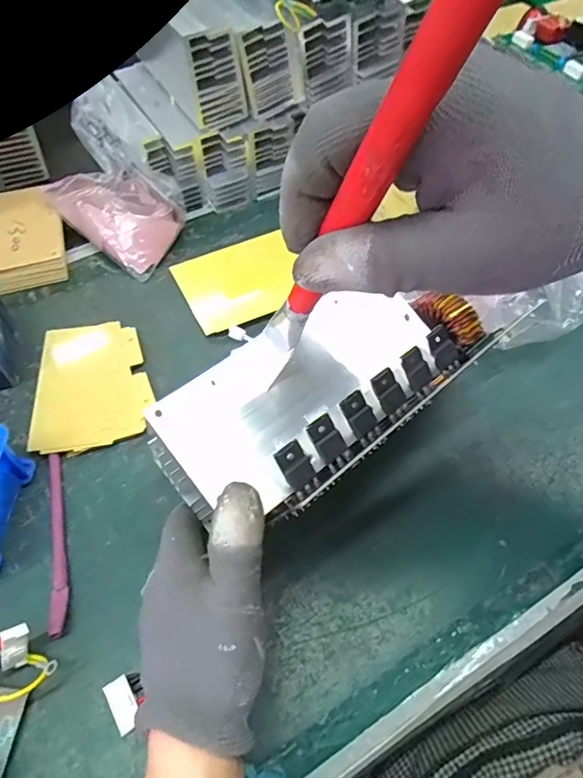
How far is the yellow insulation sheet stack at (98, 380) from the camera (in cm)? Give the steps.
Endpoints: (84, 326), (83, 452)
Real size ≈ 10.6 cm
Apparent size = √((84 − 83)² + (452 − 326)²) = 126 px
Focal length ≈ 480 px
Depth = focal length × real size / apparent size = 480 × 10.6 / 126 = 40.4 cm
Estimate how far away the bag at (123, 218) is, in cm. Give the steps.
Endpoints: (49, 185), (157, 266)
Real size ≈ 13.9 cm
Apparent size = √((157 − 49)² + (266 − 185)²) = 135 px
Depth = focal length × real size / apparent size = 480 × 13.9 / 135 = 49.4 cm
